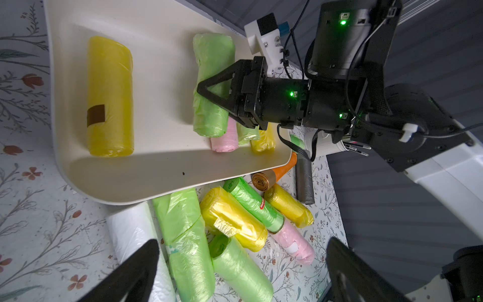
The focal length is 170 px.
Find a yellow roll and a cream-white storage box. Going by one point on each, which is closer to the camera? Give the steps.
Yellow roll: at (109, 96), depth ≈ 19.1 cm
Cream-white storage box: at (161, 91), depth ≈ 27.8 cm
Comparison: 19.1 < 27.8
Closer to the camera: yellow roll
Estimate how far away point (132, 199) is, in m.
0.164
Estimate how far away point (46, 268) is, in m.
0.165
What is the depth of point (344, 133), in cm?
19.8
